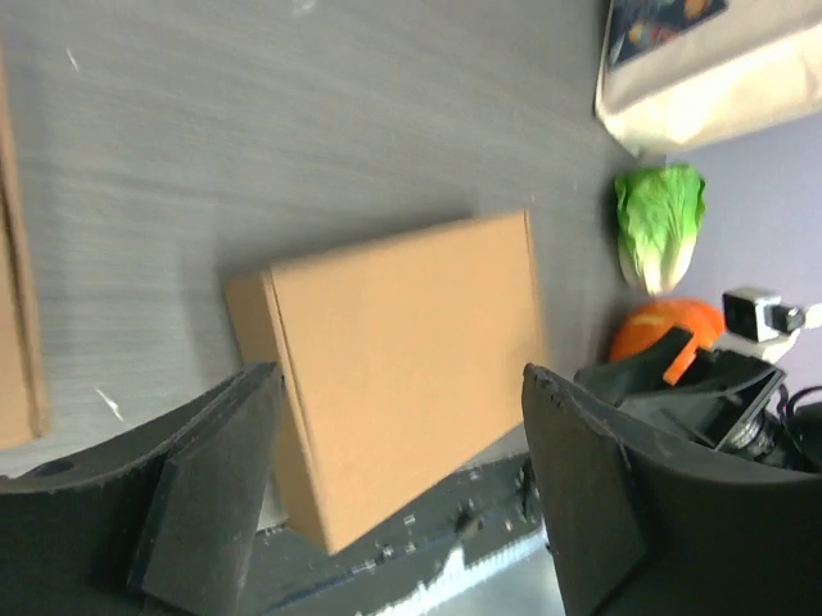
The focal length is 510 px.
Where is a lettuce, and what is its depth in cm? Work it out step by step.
Position in the image: (660, 204)
Edges: (659, 167), (664, 292)
Span in pixels = √((664 − 659)² + (292 − 167)²) = 125 px
Real span ≈ 16.8 cm
Distance from the camera = focal length × real span / span in pixels = 510 × 16.8 / 125 = 68.5 cm
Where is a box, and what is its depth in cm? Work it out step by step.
Position in the image: (403, 339)
Edges: (373, 243), (430, 485)
Span in pixels = √((430 − 373)² + (485 − 243)²) = 249 px
Real span ≈ 18.3 cm
Distance from the camera = focal length × real span / span in pixels = 510 × 18.3 / 249 = 37.5 cm
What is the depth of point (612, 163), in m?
0.683
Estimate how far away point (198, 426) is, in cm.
9.3
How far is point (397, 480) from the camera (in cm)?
35.3
